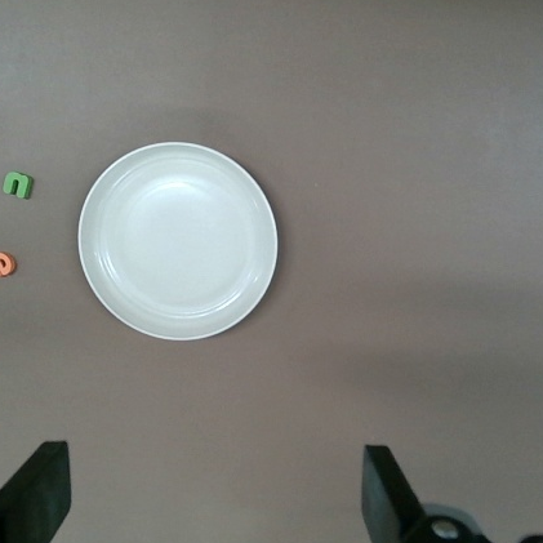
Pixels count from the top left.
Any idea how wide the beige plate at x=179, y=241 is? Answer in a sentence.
The real width of the beige plate at x=179, y=241 is roughly 7.9 inches.
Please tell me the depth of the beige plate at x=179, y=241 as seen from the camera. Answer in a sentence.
From the lens, the beige plate at x=179, y=241 is about 20.3 inches away.
